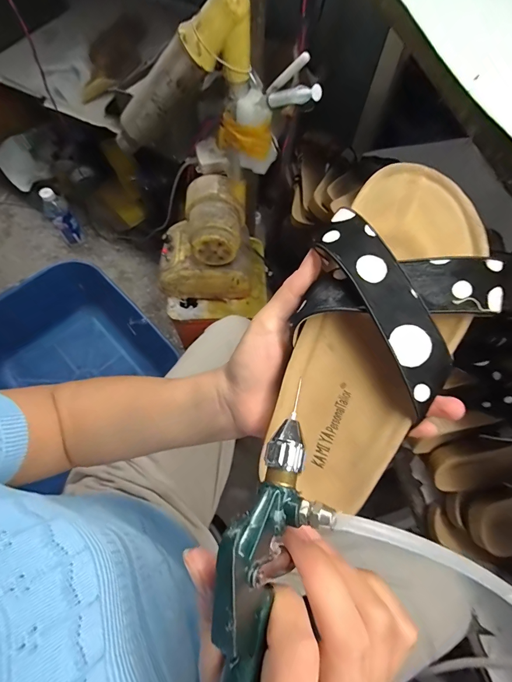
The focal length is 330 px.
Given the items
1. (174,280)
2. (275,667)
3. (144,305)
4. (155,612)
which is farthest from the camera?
(144,305)

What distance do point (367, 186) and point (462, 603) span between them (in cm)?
50.9

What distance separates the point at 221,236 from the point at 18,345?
0.863 meters

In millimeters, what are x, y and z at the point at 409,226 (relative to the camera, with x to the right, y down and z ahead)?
(100, -75, 216)

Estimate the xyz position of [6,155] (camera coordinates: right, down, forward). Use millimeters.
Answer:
(-934, -694, 1238)

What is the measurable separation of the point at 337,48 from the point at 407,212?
0.974 m

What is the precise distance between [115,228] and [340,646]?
1385 mm

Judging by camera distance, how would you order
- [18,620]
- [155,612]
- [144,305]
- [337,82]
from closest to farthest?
[18,620] → [155,612] → [337,82] → [144,305]

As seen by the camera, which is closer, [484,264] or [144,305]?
[484,264]

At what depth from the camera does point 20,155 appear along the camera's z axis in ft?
4.067

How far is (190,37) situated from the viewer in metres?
0.424

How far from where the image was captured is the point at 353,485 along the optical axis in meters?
0.201

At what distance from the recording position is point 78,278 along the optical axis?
1.039 metres

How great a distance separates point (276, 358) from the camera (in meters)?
0.225

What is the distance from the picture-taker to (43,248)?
1.254m

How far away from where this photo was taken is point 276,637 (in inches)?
5.03

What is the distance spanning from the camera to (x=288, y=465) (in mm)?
158

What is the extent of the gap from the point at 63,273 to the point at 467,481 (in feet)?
3.660

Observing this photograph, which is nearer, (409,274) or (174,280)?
(409,274)

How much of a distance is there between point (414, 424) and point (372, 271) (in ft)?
0.304

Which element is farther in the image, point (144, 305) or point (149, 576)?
point (144, 305)

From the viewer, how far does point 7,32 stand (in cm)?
91.2

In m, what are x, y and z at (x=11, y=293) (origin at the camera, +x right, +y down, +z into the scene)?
(-0.730, -0.142, 0.988)
